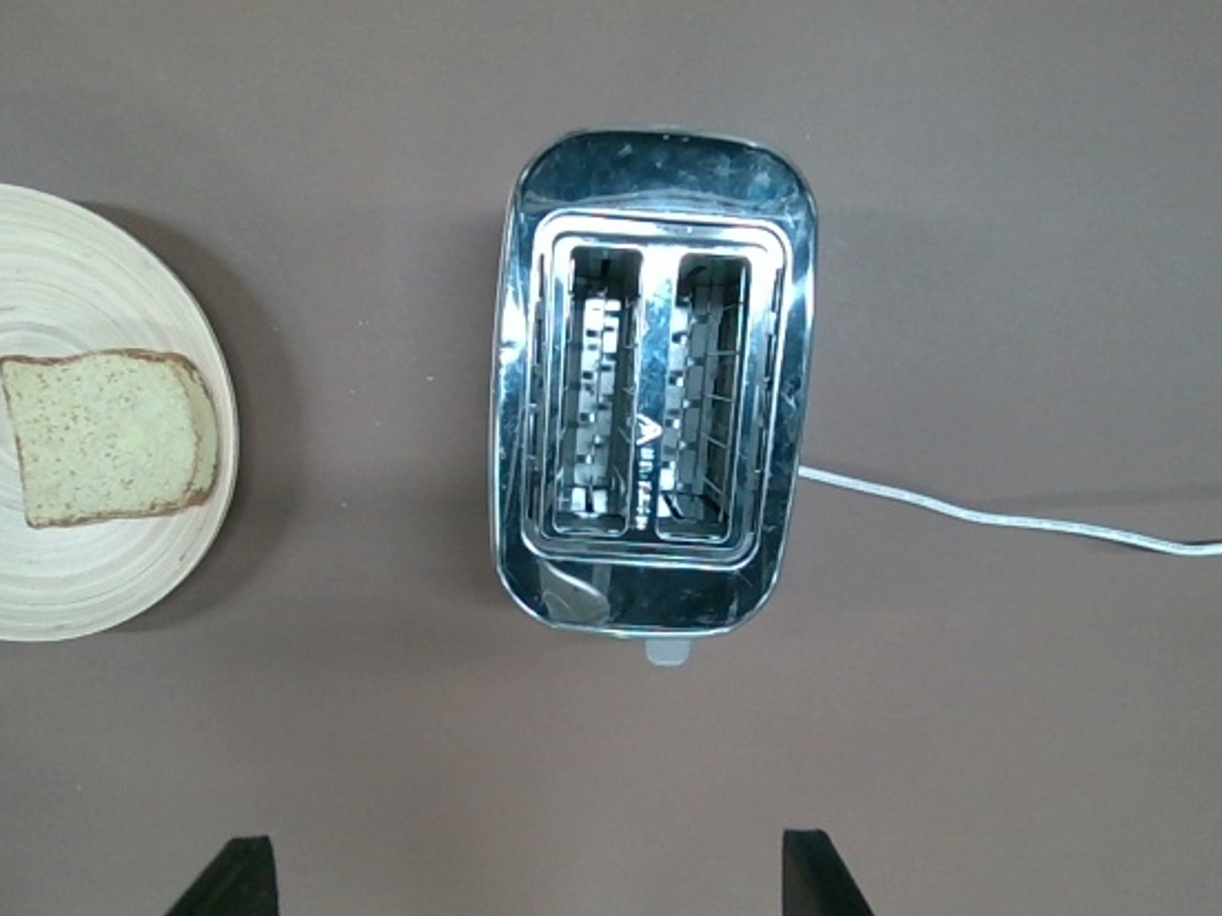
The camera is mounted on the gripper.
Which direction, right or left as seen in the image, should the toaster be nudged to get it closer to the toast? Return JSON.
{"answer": "left"}
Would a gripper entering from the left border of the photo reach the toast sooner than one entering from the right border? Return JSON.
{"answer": "yes"}
